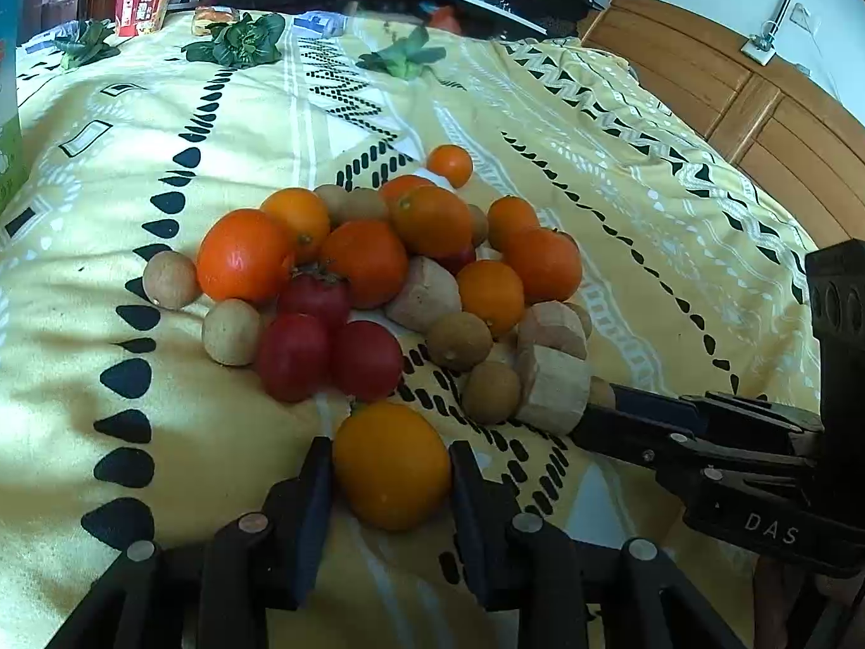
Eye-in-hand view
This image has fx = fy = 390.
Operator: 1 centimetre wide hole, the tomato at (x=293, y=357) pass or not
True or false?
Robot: False
